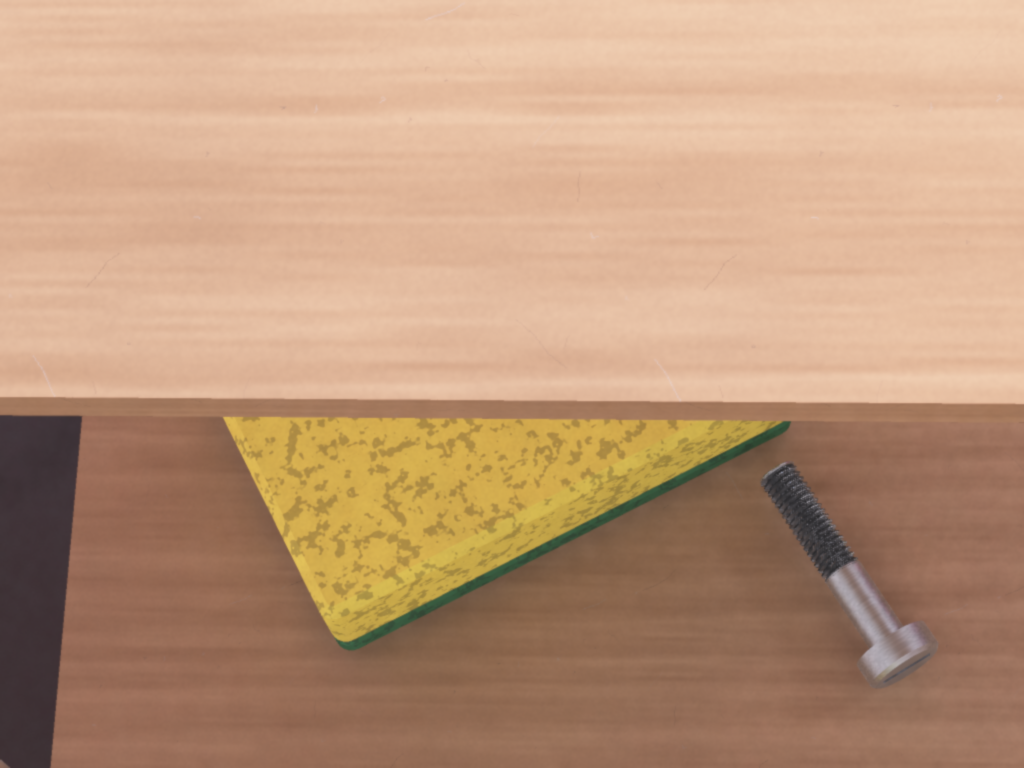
Q: Which of these two is further from the camera: the surface at (155, 704), the surface at (985, 192)?
A: When the surface at (155, 704) and the surface at (985, 192) are compared by camera distance, the farther is the surface at (155, 704).
Q: In terms of distance from the camera, does the surface at (545, 448) exceed the surface at (681, 110)?
A: yes
Q: So how far away from us is the bolt at (850, 583) in this picture?
A: The bolt at (850, 583) is at a depth of 22.8 inches.
Q: How far is the bolt at (850, 583) from the surface at (106, 759)?
A: Straight-line distance, the bolt at (850, 583) to the surface at (106, 759): 5.8 inches.
Q: What is the distance between the camera and the surface at (899, 481)?
A: The camera is separated from the surface at (899, 481) by 23.5 inches.
Q: Depth to the surface at (469, 421), please.
A: In camera coordinates, the surface at (469, 421) has a depth of 22.9 inches.
Q: please estimate depth for the surface at (106, 759)
A: Measured from the camera, the surface at (106, 759) is 23.4 inches away.
